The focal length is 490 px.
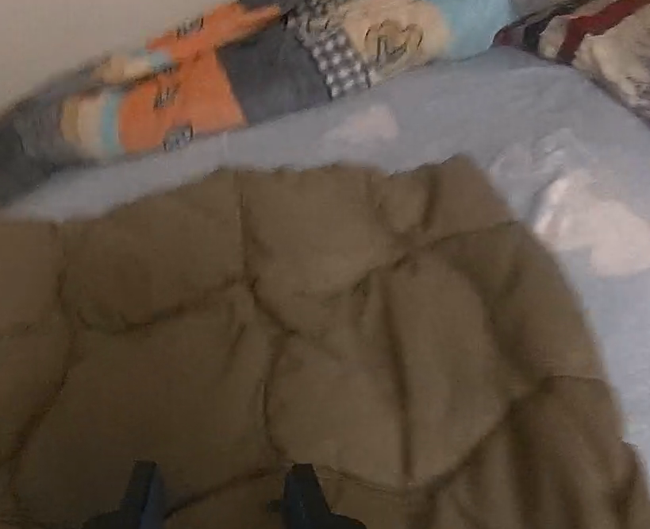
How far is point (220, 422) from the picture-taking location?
0.156 meters

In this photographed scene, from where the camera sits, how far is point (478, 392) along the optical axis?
0.544 feet

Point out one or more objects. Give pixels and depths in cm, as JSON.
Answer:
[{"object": "patchwork blanket", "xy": [229, 71], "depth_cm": 63.1}]

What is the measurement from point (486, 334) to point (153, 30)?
1.098 metres

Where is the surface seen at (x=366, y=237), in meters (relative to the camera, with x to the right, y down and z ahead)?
(0.020, -0.013, 0.236)

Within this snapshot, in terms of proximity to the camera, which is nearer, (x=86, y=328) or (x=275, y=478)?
(x=275, y=478)

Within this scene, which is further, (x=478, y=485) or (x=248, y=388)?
(x=248, y=388)

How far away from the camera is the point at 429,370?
0.174 metres

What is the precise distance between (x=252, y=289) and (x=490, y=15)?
0.626 meters

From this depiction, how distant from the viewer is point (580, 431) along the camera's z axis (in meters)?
0.146

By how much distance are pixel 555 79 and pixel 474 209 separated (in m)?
0.508

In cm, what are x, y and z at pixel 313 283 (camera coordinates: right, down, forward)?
(-0.5, 0.8, 21.2)

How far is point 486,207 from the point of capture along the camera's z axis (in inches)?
9.77

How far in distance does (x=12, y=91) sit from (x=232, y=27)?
2.287 ft

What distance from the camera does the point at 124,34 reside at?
99.6 centimetres

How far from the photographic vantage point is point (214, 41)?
2.282 feet

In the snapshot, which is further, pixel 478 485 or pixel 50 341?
pixel 50 341

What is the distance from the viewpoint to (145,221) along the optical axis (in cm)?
24.0
